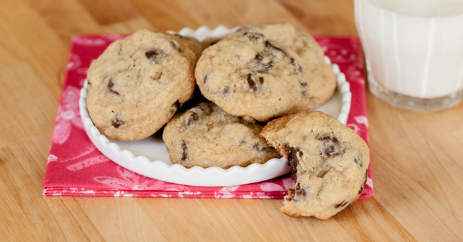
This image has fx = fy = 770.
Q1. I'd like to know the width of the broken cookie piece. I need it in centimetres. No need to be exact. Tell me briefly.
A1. Approximately 6 centimetres.

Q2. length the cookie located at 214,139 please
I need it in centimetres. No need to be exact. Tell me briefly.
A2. 7 centimetres, roughly.

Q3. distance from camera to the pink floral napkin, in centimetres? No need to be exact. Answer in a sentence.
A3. I'd estimate 49 centimetres.

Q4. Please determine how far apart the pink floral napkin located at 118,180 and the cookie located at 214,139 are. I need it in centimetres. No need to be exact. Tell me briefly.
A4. ~7 centimetres

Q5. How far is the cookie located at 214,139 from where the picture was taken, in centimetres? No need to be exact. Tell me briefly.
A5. Approximately 47 centimetres.

